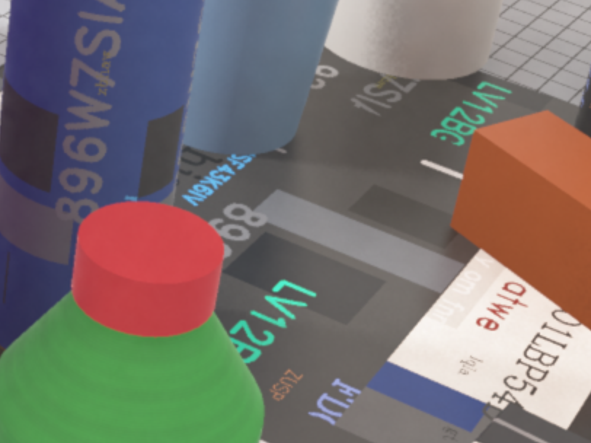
Could you estimate how far the bottle @ <120, 440> is from the camera? Tell me briefly.
=> About 14 inches from the camera.
In terms of distance from the camera, does pixel <57, 362> exceed pixel <104, 2>? True or false?
=> False.
Kindly provide the distance between pixel <543, 136> and the bottle @ <120, 440>. Tell me briefly.
=> Somewhere around 12 inches.
What's the depth of pixel <406, 306> in this frame? Answer in a sentence.
=> It's roughly 23 inches from the lens.
Camera-wise, pixel <527, 414> or pixel <543, 136>, which is closer? Tell me briefly.
=> Looks like pixel <527, 414>.
What's the range from the camera to pixel <229, 144>? Tell me briefly.
=> Roughly 26 inches from the viewpoint.
What is the distance between pixel <104, 2> and pixel <456, 12>, measured point to point? Tell me briefly.
=> About 11 inches apart.
